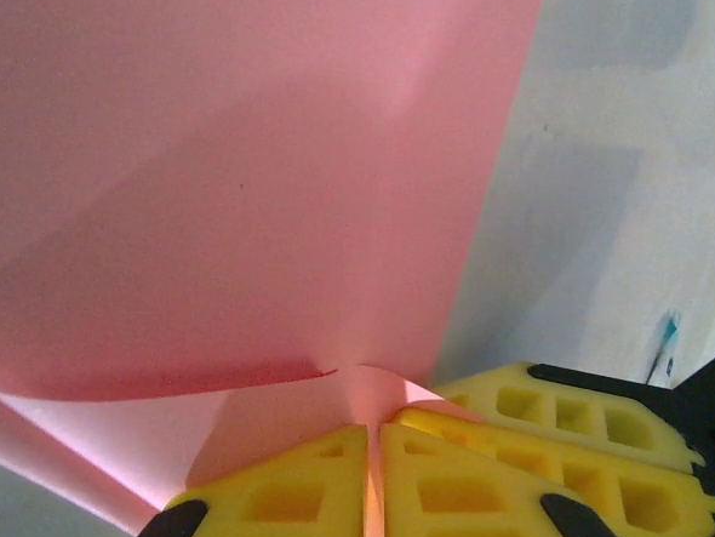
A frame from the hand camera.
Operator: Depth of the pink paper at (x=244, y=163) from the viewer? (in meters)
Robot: Maybe 0.069 m.
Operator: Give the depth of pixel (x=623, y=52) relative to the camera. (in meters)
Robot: Depth: 0.160 m.
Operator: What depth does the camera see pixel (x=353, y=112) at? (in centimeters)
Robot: 8.1 cm, roughly.
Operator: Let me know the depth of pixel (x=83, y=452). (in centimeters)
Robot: Its depth is about 6.3 cm.
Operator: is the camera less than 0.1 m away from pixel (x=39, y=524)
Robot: yes
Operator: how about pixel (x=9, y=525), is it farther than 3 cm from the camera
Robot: yes
